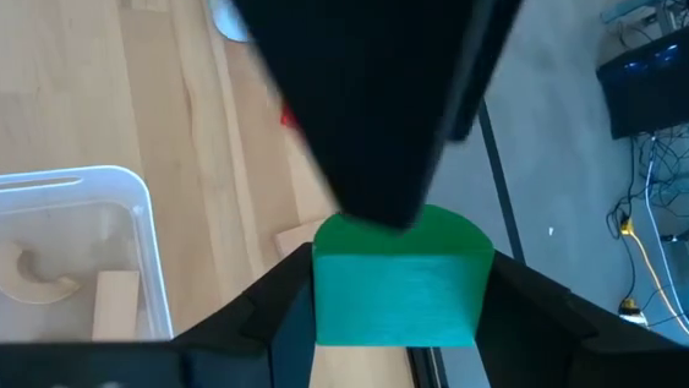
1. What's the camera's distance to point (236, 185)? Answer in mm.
Around 397 millimeters.
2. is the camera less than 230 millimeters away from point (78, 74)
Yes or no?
no
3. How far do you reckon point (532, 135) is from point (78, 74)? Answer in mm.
My estimate is 1999 millimeters.
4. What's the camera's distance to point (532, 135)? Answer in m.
Its depth is about 1.960 meters.
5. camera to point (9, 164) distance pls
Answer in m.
Maybe 0.312 meters.
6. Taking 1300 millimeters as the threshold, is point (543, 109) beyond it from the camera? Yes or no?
yes
